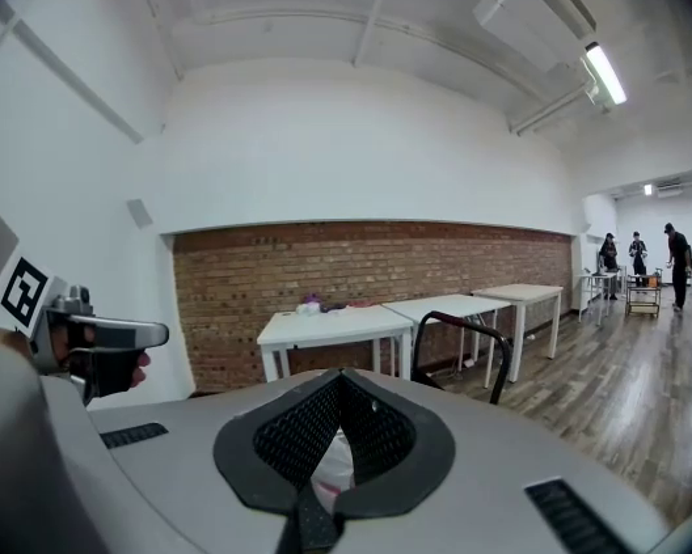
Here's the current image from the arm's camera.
- What is the distance between the spot at pixel (231, 334) and the spot at pixel (405, 146), measured point to point? (in m)
- Approximately 2.12 metres
- Who's farther from the camera here, the spot at pixel (231, 334) or the spot at pixel (520, 254)?
- The spot at pixel (520, 254)
- Looking at this photo, would you say the spot at pixel (315, 322) is nearer to the camera than the spot at pixel (282, 295)? Write 1 for yes and 0 for no.
- 1
